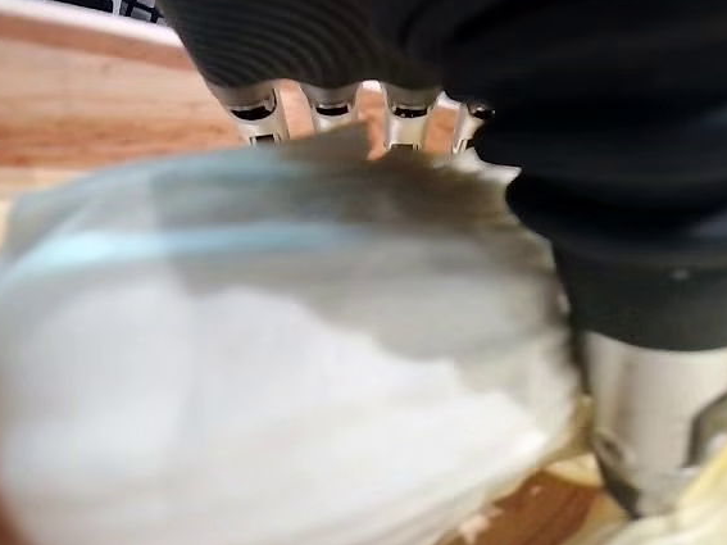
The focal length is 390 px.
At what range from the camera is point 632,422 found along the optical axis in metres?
0.084

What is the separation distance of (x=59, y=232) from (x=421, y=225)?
0.293 feet

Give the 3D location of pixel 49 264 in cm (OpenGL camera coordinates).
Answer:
(-7.4, 0.2, -9.6)

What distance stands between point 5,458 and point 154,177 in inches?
2.89

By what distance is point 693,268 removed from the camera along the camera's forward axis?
0.058 meters

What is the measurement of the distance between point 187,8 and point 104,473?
9.8 centimetres

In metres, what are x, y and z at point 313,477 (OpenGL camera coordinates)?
(-0.011, -0.046, -0.085)

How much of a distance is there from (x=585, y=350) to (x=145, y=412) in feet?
0.326

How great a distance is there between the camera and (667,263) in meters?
0.059

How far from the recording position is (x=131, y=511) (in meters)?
0.084

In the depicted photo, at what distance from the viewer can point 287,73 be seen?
0.333ft

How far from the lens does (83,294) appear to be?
0.093 m

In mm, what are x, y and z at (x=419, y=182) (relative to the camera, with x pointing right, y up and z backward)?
(15, 24, -103)

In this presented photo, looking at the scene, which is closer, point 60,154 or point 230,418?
point 230,418

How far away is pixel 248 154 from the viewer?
113mm

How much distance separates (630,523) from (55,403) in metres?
0.129

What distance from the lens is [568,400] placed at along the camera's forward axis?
0.307 ft

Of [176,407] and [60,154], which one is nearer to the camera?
[176,407]

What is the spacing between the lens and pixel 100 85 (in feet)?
0.401

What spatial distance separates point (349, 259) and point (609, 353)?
6.2 centimetres

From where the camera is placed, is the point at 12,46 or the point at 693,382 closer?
the point at 693,382
